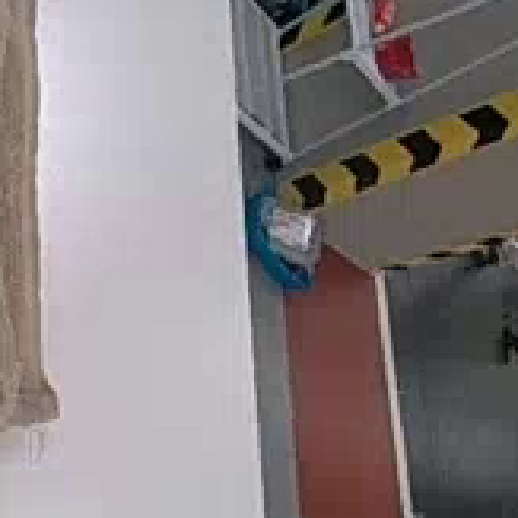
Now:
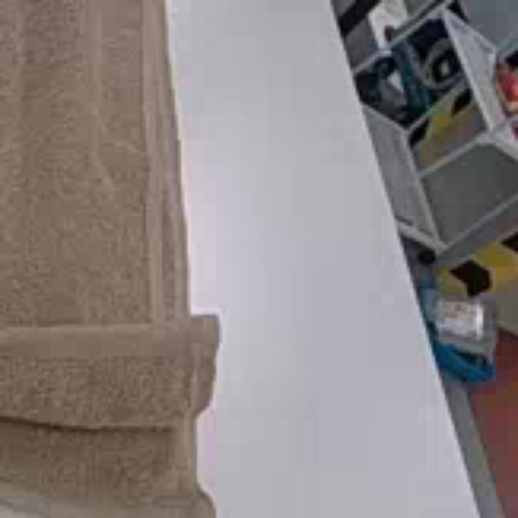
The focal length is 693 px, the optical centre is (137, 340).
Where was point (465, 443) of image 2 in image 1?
[272, 343]
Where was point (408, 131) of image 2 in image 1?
[281, 31]
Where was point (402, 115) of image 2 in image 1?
[278, 13]
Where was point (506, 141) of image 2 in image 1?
[367, 62]
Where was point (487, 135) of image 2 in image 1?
[351, 52]
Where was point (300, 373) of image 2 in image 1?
[112, 262]
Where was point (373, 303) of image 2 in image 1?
[201, 201]
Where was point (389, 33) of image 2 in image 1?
out of view
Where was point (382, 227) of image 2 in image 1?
[227, 123]
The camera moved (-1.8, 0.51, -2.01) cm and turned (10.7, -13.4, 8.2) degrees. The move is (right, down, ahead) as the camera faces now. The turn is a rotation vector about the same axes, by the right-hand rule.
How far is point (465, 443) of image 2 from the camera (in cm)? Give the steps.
Match in image 1: (272, 343)
Lens distortion: small
Corrected for the turn = (272, 343) rotated by (-10.7, 13.4, -8.2) degrees = (464, 446)
Parallax in y = 446 - 443 = 3 px, too small to triangulate
Depth by eye ≈ 199.4 cm
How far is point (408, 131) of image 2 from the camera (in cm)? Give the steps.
Match in image 1: (281, 31)
Lens distortion: small
Corrected for the turn = (281, 31) rotated by (-10.7, 13.4, -8.2) degrees = (407, 132)
Parallax in x = 407 - 408 = -1 px, too small to triangulate
Depth by eye ≈ 255.5 cm
